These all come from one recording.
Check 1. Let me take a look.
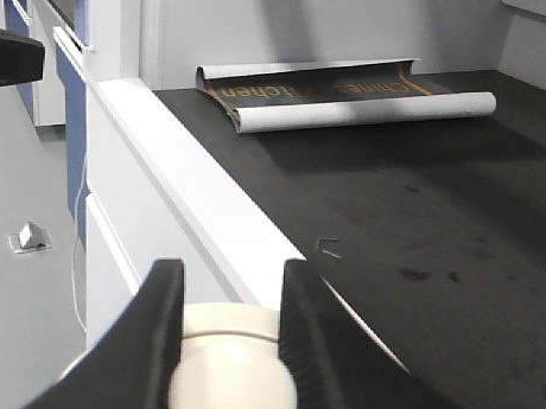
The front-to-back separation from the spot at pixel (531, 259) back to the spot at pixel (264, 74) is 29.8 cm.
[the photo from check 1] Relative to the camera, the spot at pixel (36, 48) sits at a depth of 32.1 cm.
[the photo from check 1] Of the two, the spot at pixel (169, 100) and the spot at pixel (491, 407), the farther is the spot at pixel (169, 100).
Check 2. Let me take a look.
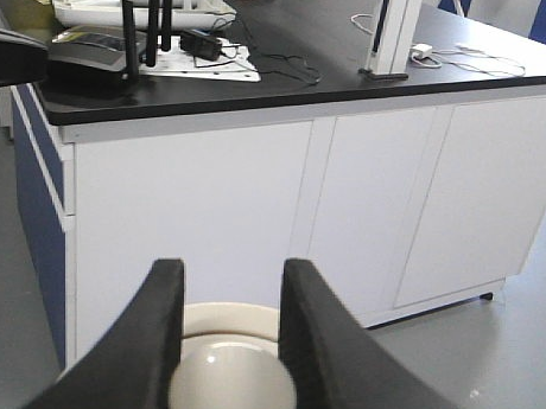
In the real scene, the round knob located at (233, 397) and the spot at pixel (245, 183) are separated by 111.7 cm, point to point.
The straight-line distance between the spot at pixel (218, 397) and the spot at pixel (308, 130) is 113.2 cm.
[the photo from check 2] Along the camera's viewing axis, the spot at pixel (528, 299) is 195.1 cm out.
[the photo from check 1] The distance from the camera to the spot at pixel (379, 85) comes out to 97.5 cm.
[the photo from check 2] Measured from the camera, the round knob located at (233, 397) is 7.4 cm away.
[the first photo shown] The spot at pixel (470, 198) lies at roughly 67.0 cm from the camera.
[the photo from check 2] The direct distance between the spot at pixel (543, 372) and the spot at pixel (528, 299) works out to 32.3 cm.
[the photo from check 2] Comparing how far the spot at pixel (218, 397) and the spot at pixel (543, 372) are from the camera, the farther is the spot at pixel (543, 372).
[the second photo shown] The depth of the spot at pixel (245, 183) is 118.8 cm.
